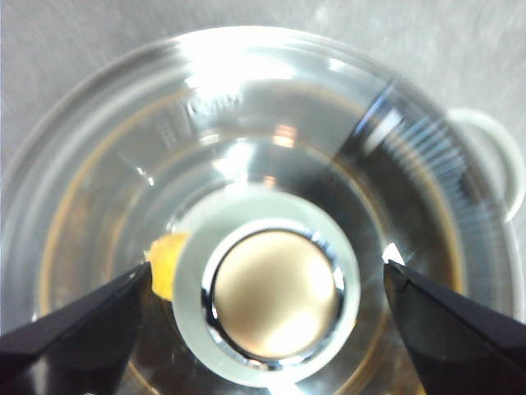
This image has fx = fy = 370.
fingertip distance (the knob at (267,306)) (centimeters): 1.4
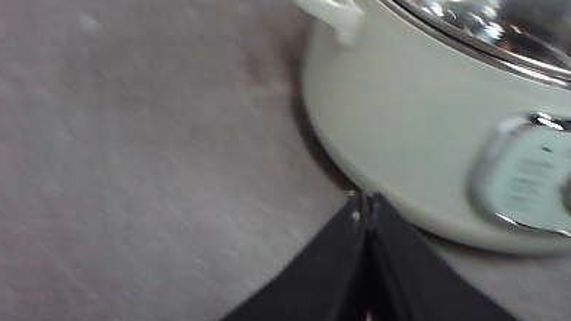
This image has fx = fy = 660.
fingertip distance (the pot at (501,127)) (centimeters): 20.2
